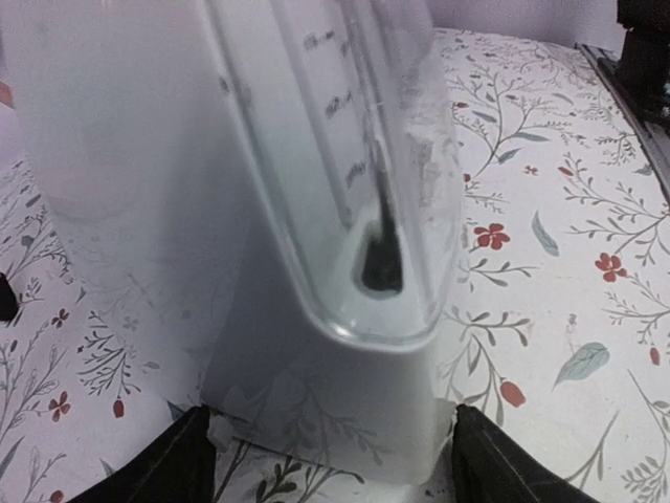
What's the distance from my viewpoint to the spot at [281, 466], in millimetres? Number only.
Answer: 99
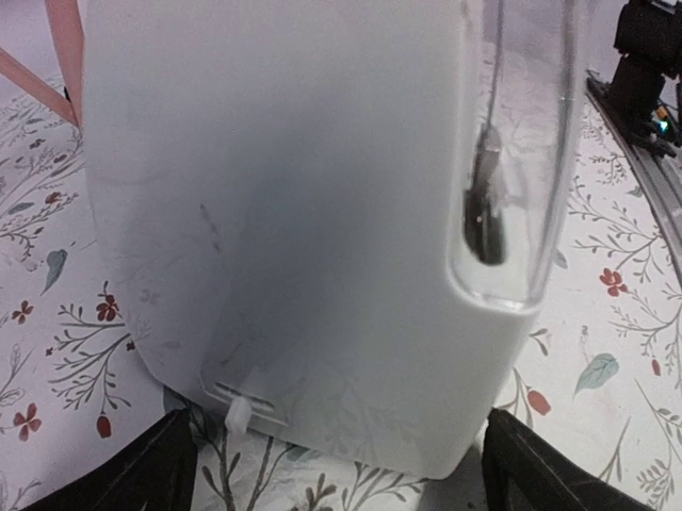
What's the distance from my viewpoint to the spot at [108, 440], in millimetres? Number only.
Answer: 91
